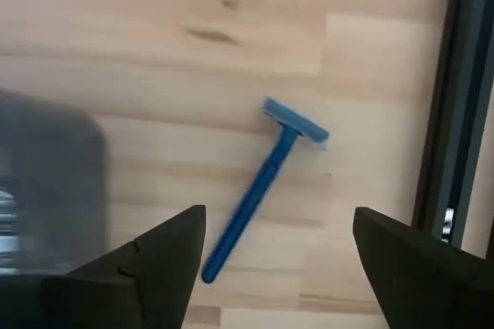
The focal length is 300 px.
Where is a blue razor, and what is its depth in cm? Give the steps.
Location: (299, 126)
Edges: (202, 277), (299, 115)
Size in the image = sqrt((299 - 202)**2 + (277 - 115)**2) = 189 px
True size ~ 11.4 cm
Depth = focal length * true size / size in the image = 300 * 11.4 / 189 = 18.1 cm
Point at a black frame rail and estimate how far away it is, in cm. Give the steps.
Location: (476, 17)
Edges: (430, 113), (483, 124)
Size in the image = sqrt((483 - 430)**2 + (124 - 113)**2) = 54 px
True size ~ 3.0 cm
Depth = focal length * true size / size in the image = 300 * 3.0 / 54 = 16.7 cm
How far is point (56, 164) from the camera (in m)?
0.173
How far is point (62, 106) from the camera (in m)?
0.168
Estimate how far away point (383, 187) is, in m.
0.186
